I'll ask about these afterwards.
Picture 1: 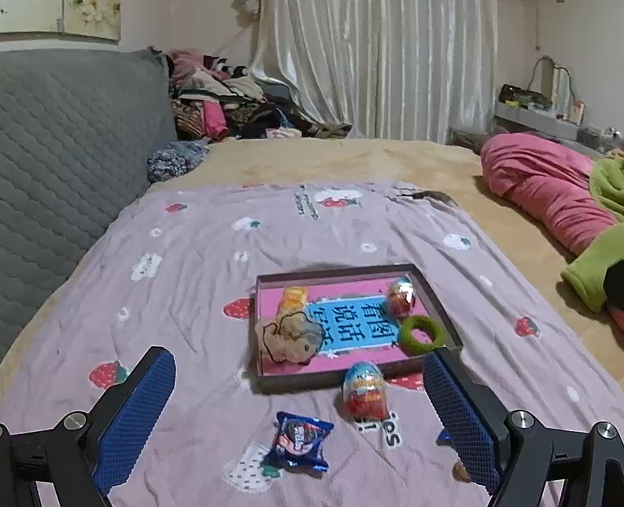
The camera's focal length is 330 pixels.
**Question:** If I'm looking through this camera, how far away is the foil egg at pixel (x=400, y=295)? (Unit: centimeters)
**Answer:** 52.8 centimeters

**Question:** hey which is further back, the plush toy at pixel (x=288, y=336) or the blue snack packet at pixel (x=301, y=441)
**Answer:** the plush toy

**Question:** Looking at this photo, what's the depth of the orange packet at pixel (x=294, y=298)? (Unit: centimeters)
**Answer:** 55.1 centimeters

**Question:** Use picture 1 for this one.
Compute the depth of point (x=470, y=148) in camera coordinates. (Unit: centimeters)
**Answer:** 170.1 centimeters

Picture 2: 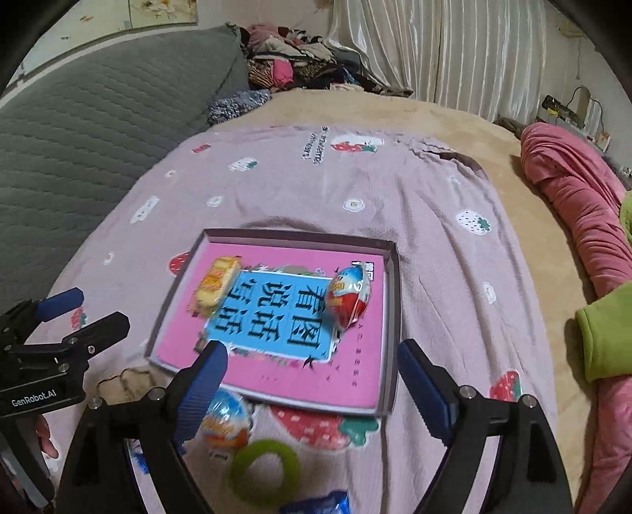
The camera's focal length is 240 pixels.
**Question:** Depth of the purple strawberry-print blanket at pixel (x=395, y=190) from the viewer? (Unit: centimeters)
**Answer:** 42.4 centimeters

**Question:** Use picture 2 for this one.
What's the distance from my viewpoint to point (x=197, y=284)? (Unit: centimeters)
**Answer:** 34.0 centimeters

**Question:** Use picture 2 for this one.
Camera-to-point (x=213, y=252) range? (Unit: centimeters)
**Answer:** 37.3 centimeters

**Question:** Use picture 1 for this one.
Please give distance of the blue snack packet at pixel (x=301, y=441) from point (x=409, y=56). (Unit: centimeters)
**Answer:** 295.4 centimeters

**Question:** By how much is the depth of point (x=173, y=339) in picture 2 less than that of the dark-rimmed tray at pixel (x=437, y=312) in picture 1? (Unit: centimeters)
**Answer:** 24.8 centimeters

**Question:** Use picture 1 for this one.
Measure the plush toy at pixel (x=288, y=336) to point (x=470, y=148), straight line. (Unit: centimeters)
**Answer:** 171.6 centimeters

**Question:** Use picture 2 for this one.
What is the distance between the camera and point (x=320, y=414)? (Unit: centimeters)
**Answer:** 23.3 centimeters

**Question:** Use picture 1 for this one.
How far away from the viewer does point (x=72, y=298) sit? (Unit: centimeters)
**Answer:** 53.7 centimeters

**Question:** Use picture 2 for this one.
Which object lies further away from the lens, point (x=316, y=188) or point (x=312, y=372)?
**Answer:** point (x=316, y=188)

